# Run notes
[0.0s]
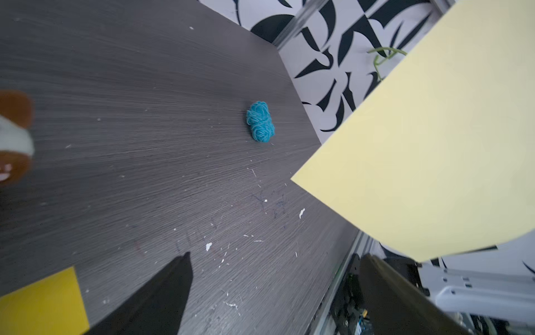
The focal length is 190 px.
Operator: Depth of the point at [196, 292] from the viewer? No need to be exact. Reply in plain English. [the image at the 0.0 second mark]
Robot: The depth is 22 centimeters.
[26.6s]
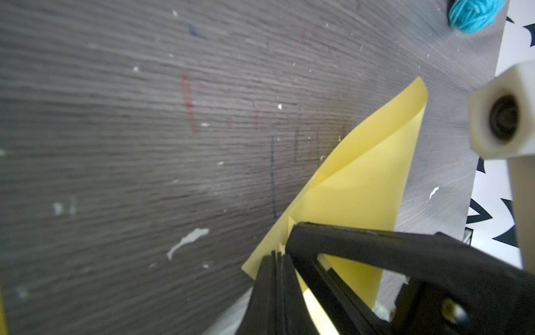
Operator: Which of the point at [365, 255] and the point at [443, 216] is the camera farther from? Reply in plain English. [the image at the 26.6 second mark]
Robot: I'd go with the point at [443, 216].
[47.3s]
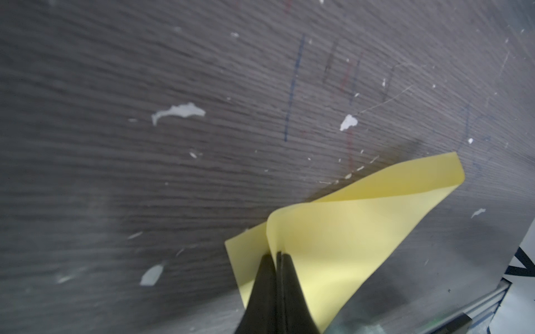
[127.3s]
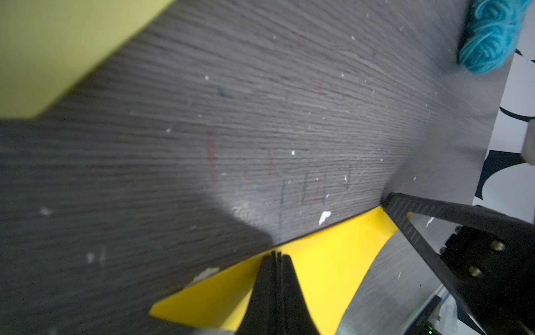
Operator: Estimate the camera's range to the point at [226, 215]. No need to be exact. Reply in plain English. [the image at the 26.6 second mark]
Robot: 8 centimeters.
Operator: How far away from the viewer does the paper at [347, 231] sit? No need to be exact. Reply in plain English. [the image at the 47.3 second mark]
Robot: 11 centimeters from the camera.
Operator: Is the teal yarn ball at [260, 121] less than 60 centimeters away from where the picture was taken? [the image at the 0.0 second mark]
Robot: yes
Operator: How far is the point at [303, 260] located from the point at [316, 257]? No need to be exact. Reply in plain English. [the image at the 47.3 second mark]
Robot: About 1 centimeter.
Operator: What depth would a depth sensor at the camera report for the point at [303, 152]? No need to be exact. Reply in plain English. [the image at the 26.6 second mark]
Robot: 10 centimeters, roughly.
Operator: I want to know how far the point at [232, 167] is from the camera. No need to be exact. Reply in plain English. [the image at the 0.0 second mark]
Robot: Close to 34 centimeters.
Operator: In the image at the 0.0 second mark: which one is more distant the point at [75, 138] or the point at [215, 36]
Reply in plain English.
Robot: Farther: the point at [215, 36]
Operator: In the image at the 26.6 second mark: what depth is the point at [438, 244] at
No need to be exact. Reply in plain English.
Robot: Depth: 7 centimeters.
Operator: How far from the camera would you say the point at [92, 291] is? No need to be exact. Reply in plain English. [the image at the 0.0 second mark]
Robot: Roughly 17 centimeters.
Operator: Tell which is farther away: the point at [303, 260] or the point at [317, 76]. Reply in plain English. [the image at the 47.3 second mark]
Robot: Farther: the point at [303, 260]
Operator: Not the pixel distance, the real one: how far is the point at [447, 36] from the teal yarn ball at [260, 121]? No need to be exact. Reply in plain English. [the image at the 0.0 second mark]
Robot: Just about 35 centimeters.
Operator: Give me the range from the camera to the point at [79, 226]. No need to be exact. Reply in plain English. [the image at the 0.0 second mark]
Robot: It's about 18 centimeters away.
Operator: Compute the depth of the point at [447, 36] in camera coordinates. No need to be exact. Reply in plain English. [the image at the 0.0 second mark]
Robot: Approximately 8 centimeters.
